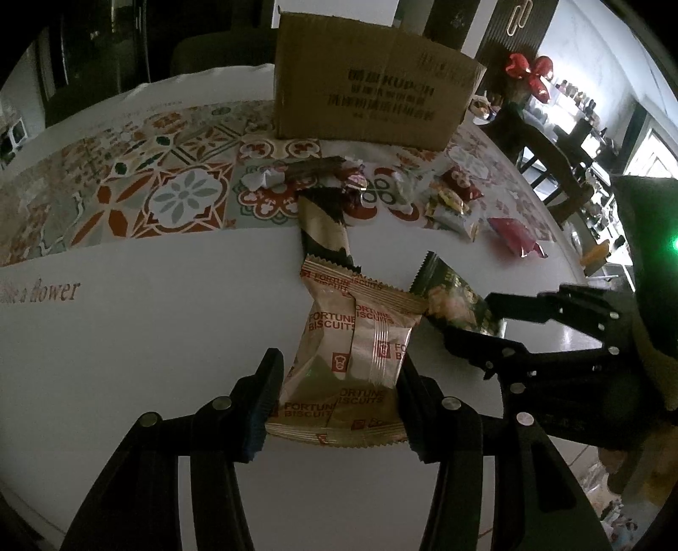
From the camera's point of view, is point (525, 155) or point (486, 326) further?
point (525, 155)

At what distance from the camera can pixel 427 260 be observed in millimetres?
168

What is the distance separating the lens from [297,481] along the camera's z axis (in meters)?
0.114

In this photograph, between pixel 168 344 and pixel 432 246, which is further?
pixel 432 246

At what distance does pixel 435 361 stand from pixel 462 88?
0.990 ft

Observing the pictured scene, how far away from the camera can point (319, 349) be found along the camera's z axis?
0.293ft

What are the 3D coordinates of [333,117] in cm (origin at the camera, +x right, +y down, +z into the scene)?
(-0.3, -18.9, 24.4)

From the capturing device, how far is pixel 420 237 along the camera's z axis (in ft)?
0.710

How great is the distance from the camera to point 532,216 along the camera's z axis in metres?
0.291

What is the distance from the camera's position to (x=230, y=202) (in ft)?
0.659

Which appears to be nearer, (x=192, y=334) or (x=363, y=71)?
(x=192, y=334)

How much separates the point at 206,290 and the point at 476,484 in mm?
174

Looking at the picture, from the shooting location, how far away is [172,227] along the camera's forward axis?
0.590 feet

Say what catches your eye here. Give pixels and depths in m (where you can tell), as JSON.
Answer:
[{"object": "patterned cloth", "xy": [127, 191], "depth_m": 0.193}, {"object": "red packet", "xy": [515, 235], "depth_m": 0.219}, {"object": "brown cardboard box", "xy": [373, 85], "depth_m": 0.211}, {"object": "chair", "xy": [547, 157]}, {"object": "white table", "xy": [148, 339], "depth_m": 0.135}, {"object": "green packet", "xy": [454, 297], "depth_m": 0.158}]

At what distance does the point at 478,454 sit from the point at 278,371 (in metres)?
0.077

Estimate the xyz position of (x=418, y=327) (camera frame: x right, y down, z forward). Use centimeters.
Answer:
(5.7, 2.7, 17.4)

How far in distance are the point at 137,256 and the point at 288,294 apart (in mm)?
130

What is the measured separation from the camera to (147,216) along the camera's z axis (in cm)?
18.1
